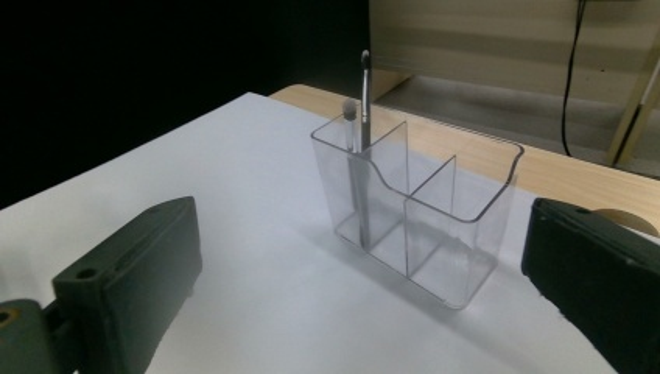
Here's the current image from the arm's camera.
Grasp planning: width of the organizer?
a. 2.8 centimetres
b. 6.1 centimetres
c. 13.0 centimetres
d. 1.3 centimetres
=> c
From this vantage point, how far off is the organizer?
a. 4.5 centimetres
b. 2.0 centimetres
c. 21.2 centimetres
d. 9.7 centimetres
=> c
